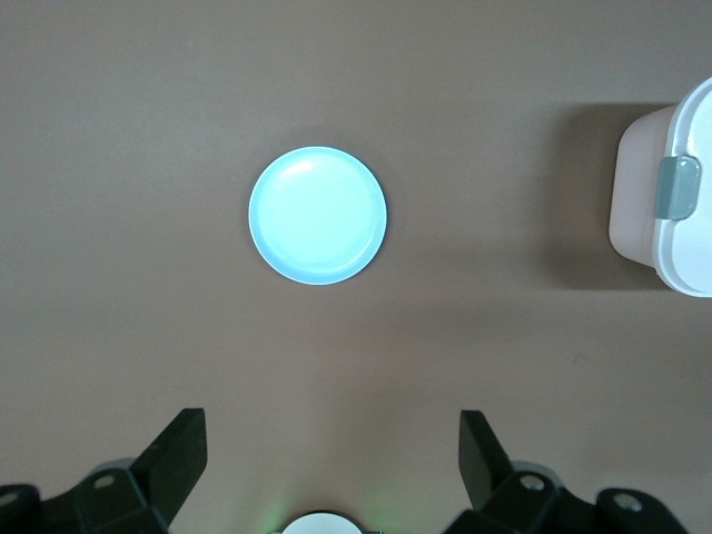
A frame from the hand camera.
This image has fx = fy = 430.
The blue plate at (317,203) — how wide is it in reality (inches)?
7.3 inches
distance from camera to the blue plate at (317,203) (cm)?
59.3 centimetres
